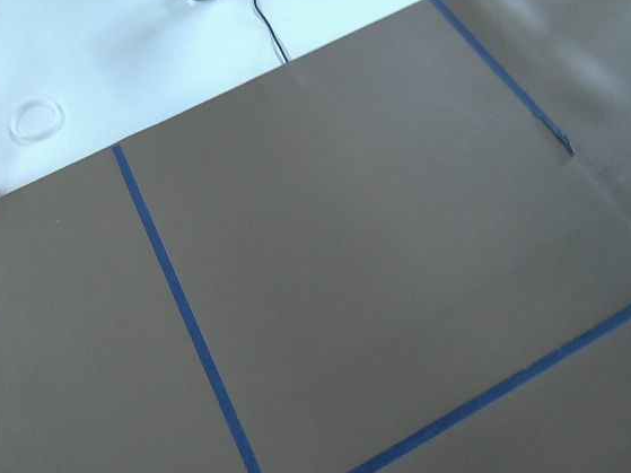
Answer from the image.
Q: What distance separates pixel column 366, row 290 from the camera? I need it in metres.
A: approx. 0.469m
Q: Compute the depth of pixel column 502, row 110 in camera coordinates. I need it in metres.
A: approx. 0.540m
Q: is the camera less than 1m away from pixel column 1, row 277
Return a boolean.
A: true
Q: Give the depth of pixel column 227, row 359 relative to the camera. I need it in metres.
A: approx. 0.452m
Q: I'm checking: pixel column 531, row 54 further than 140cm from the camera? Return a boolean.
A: false
